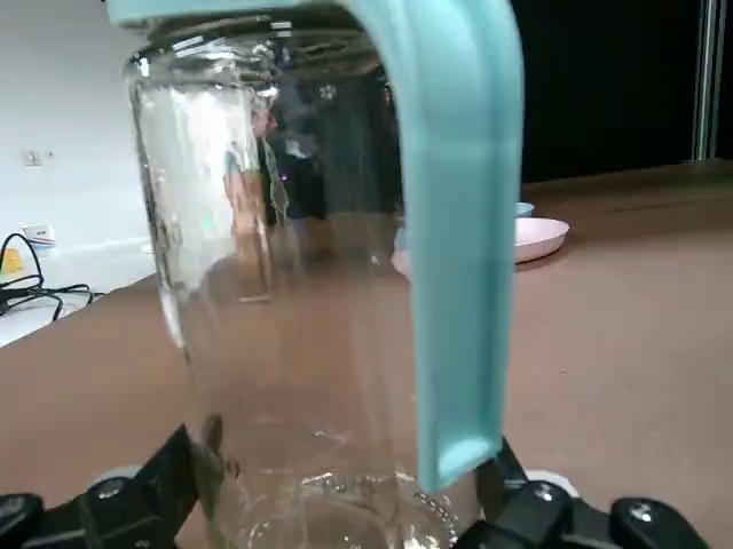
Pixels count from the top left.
The real-world distance between the spot at (x=190, y=260) and the jar at (x=285, y=321) is approximately 2.8 cm.
Measured from the camera, the closer of the spot at (x=559, y=125) and the jar at (x=285, y=321) is the jar at (x=285, y=321).
Checking the spot at (x=454, y=301) against the spot at (x=600, y=128), the one with less depth is the spot at (x=454, y=301).
Depth-wise, the spot at (x=622, y=84) exceeds the spot at (x=427, y=276) by 102.9 cm.
In this image, the depth of the spot at (x=624, y=141) is roughly 114.5 cm.
The distance from the spot at (x=427, y=276) to the spot at (x=454, y=301) is 0.7 cm.
